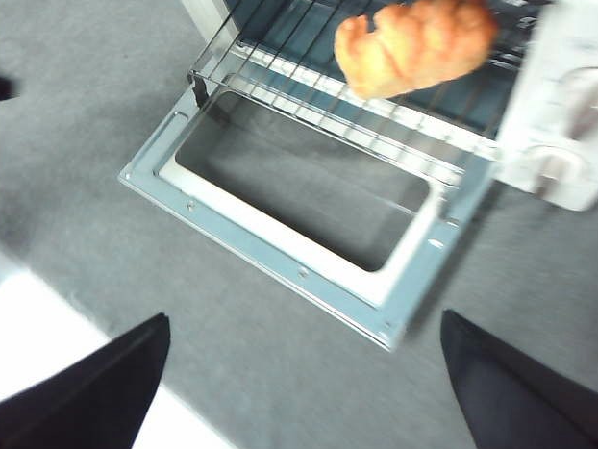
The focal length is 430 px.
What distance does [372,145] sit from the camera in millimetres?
383

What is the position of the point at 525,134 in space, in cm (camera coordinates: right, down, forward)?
(14.4, -5.8, 27.5)

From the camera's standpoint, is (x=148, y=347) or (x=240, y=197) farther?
(x=240, y=197)

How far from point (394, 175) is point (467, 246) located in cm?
9.0

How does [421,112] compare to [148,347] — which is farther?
[421,112]

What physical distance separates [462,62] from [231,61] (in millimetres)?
242

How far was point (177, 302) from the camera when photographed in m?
0.402

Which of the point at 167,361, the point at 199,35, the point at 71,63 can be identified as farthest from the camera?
the point at 71,63

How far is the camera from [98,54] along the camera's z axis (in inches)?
21.37

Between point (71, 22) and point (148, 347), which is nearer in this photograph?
point (148, 347)

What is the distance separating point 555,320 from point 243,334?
0.246 metres

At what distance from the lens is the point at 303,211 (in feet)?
1.327

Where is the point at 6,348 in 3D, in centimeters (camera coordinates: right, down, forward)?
(-28.2, 12.0, 42.4)

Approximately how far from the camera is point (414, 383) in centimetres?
33.2

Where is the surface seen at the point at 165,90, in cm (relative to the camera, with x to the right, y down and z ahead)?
(-15.2, -15.3, 49.7)

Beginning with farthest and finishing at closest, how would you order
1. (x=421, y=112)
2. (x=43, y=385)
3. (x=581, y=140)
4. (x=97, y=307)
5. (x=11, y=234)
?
1. (x=11, y=234)
2. (x=97, y=307)
3. (x=421, y=112)
4. (x=581, y=140)
5. (x=43, y=385)

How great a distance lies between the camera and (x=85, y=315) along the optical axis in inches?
16.44

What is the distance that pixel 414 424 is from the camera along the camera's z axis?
322 millimetres

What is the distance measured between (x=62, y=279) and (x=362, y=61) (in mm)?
354

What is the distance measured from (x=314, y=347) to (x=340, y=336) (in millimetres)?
24

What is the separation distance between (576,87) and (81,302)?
0.431m

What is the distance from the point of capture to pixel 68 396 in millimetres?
80

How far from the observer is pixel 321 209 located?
0.401m
